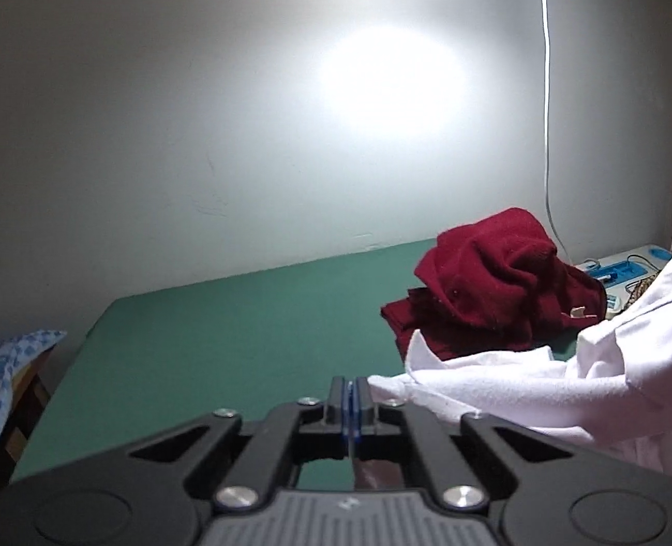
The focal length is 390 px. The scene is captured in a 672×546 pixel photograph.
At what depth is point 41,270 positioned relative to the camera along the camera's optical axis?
0.688 meters

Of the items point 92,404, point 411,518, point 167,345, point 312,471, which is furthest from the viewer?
point 167,345

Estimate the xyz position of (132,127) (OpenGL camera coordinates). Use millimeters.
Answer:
(-392, 283, -634)

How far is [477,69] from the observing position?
0.710 m

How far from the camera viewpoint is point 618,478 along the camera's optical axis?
5.3 centimetres

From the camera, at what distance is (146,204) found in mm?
696

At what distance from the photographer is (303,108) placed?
690 mm

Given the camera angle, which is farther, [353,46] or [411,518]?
[353,46]

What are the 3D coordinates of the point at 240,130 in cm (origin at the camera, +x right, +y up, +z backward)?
(-18.2, 27.1, -68.3)

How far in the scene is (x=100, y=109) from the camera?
0.603 metres

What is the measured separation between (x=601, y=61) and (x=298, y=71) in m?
0.794

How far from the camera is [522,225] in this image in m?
0.501

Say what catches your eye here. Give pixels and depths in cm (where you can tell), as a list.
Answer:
- crumpled dark red garment [491, 283]: 43.7 cm
- white garment [615, 371]

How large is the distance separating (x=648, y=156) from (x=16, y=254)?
5.699 ft

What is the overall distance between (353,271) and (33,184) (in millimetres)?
711

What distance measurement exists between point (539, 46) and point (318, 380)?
86.7 centimetres

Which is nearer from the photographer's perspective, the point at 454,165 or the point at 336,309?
the point at 336,309

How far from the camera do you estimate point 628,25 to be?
27.12 inches
